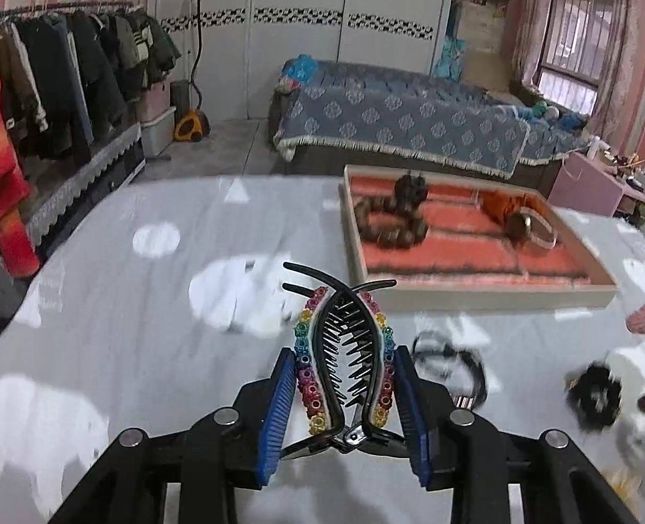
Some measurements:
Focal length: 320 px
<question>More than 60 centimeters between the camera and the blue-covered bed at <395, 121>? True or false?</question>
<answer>True.</answer>
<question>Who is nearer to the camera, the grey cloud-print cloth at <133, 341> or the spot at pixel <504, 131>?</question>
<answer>The closer one is the grey cloud-print cloth at <133, 341>.</answer>
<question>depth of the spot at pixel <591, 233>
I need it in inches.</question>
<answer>That's 16.8 inches.</answer>
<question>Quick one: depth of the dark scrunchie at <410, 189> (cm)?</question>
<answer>That's 40.0 centimeters.</answer>
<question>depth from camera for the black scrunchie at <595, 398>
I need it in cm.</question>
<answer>About 17.9 centimeters.</answer>
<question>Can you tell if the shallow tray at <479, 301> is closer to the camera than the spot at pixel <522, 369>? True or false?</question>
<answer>False.</answer>
